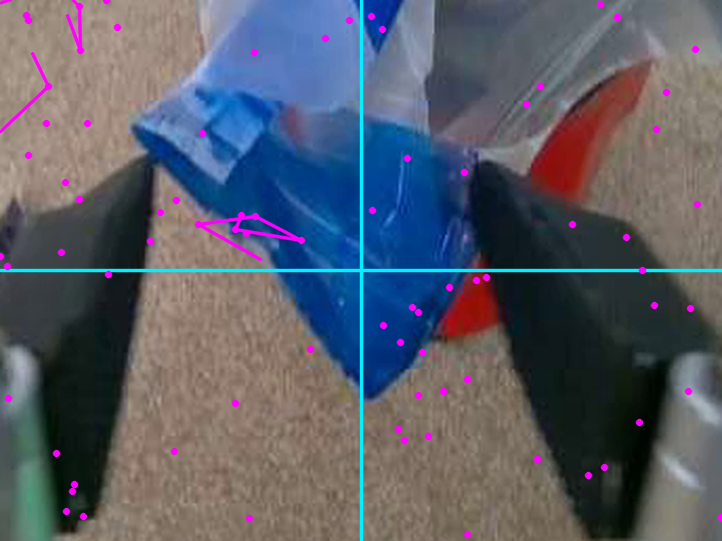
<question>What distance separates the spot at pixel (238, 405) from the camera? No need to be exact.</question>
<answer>39 cm</answer>
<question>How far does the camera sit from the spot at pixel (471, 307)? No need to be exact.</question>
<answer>38 cm</answer>
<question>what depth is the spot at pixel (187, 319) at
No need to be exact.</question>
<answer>40 cm</answer>
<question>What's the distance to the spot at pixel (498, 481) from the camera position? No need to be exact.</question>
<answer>37 cm</answer>
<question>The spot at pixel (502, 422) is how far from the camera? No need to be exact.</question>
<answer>38 cm</answer>
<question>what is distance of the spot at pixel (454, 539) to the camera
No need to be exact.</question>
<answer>36 cm</answer>
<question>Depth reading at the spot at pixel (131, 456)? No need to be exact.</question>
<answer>37 cm</answer>
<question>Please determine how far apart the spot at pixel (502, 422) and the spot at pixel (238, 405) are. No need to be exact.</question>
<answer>14 cm</answer>
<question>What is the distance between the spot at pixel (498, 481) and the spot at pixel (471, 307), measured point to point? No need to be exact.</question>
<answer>7 cm</answer>
